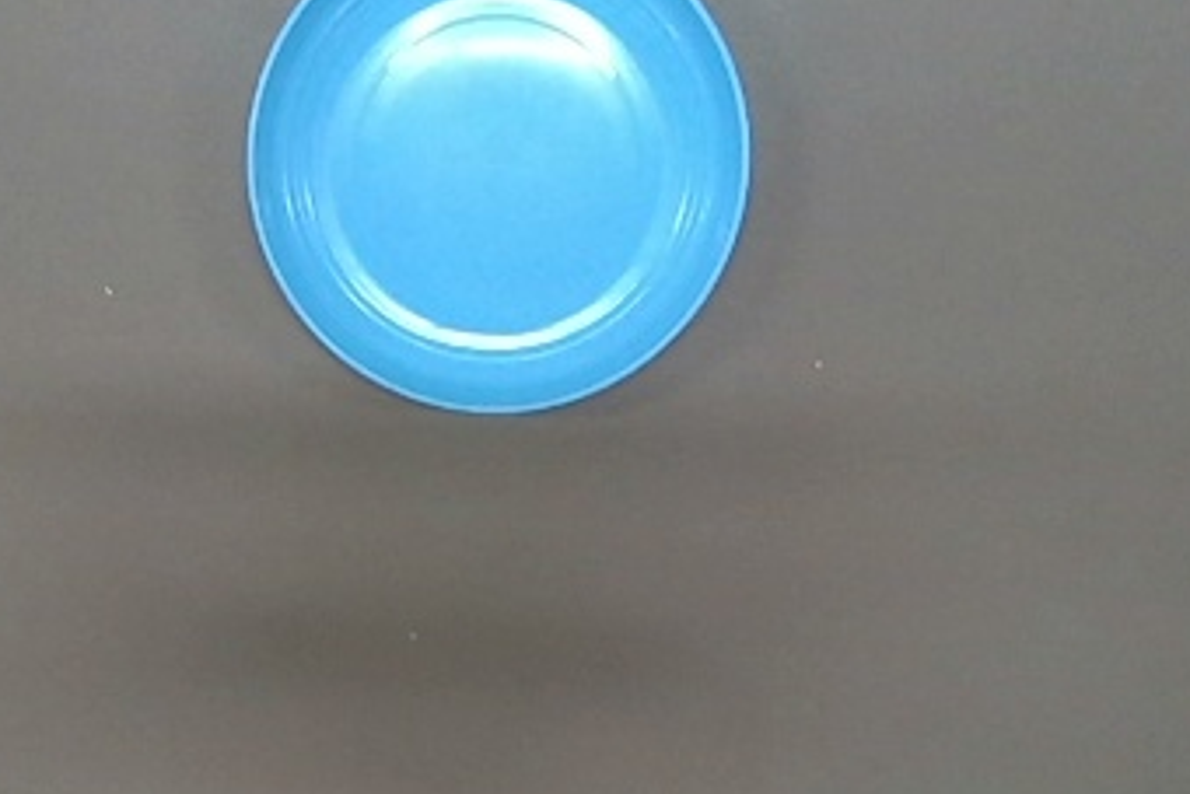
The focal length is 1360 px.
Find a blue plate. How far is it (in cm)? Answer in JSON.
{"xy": [502, 159], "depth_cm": 55.1}
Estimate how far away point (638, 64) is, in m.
0.537
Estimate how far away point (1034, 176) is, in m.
0.548
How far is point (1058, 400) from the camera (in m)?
0.573
